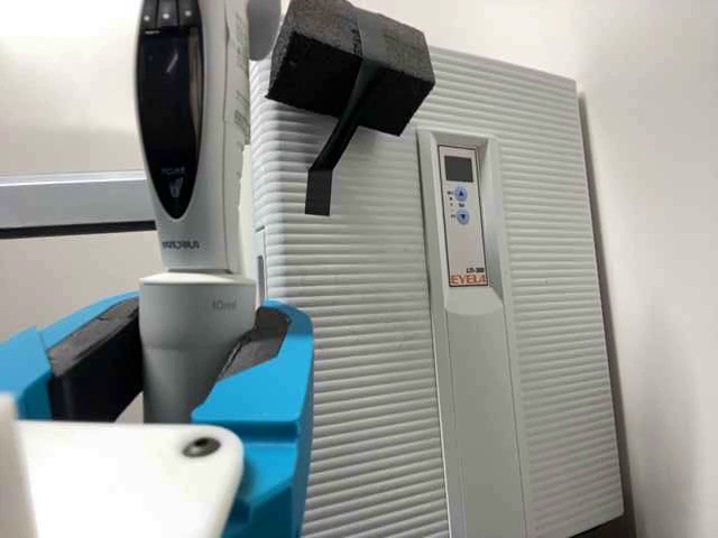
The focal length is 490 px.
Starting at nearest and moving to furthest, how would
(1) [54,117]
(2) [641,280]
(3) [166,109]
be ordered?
(3) [166,109], (2) [641,280], (1) [54,117]

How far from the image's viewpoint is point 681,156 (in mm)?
377

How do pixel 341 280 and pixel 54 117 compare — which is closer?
pixel 341 280

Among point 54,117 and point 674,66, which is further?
point 54,117

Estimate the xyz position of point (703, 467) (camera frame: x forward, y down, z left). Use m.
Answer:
(0.367, 0.147, -0.256)

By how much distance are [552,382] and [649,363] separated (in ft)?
0.273

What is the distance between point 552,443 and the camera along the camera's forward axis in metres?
0.379

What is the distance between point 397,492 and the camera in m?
0.344

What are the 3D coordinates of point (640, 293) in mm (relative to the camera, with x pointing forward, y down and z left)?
(402, 19, -228)

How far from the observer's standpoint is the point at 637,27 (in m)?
0.401

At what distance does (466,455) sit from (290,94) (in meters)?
0.282

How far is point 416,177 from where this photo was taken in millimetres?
369

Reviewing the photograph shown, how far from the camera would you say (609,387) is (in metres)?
0.404

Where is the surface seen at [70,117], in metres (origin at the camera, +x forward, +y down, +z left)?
(0.549, -0.170, 0.319)

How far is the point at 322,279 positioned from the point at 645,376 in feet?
0.897

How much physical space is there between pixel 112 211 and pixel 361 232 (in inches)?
7.95

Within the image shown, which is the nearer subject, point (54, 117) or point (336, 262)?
point (336, 262)

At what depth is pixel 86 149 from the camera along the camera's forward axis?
1.795 ft

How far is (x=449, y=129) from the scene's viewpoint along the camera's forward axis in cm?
37.9

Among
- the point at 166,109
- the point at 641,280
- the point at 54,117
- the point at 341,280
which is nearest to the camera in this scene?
the point at 166,109

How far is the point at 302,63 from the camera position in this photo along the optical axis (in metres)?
0.300

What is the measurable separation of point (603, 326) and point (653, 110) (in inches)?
6.98
